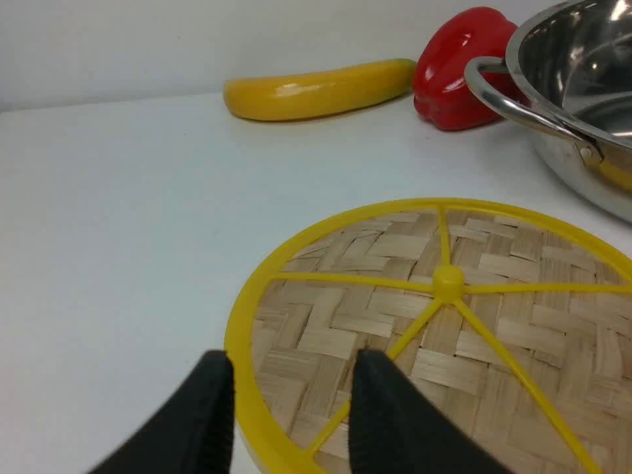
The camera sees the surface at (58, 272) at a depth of 0.402 meters.
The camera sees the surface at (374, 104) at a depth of 0.572 meters.
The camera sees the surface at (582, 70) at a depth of 0.497 meters.
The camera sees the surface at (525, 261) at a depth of 0.362 meters.
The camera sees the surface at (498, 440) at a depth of 0.268 meters.
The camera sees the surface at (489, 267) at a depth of 0.355 meters.
